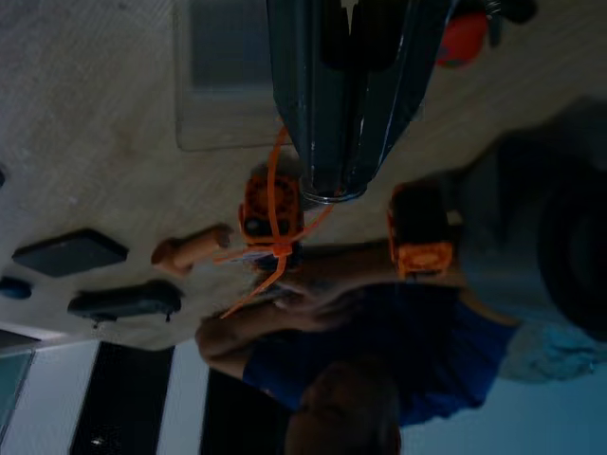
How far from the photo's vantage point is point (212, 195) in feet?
1.41

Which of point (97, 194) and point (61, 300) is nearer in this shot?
point (97, 194)

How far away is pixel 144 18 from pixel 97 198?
24.4 centimetres

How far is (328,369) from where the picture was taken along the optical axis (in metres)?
0.63

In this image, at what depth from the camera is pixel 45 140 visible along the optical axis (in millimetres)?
351

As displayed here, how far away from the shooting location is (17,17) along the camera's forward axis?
0.827 feet

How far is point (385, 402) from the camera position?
23.32 inches

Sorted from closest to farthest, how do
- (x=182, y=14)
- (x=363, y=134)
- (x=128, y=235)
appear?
(x=363, y=134) < (x=182, y=14) < (x=128, y=235)

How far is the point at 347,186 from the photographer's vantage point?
98mm

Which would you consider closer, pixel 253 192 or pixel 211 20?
pixel 211 20

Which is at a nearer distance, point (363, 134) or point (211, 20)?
point (363, 134)

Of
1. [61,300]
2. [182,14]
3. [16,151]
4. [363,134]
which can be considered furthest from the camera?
[61,300]

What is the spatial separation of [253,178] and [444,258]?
21.7 cm

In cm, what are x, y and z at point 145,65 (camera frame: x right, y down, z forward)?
(-12.0, -12.6, 28.4)

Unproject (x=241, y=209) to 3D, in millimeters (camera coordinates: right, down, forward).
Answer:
(-67, -24, 402)

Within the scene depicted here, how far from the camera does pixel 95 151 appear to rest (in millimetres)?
363

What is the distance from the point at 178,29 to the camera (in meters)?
0.26

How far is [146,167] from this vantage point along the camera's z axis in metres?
0.39

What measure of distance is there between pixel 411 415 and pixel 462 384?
4.34 inches

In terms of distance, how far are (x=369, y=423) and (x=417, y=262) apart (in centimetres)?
30.2

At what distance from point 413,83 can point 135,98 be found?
303 millimetres

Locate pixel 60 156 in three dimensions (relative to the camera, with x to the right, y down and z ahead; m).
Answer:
(-0.242, -0.074, 0.370)

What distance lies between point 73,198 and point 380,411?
51.9 centimetres
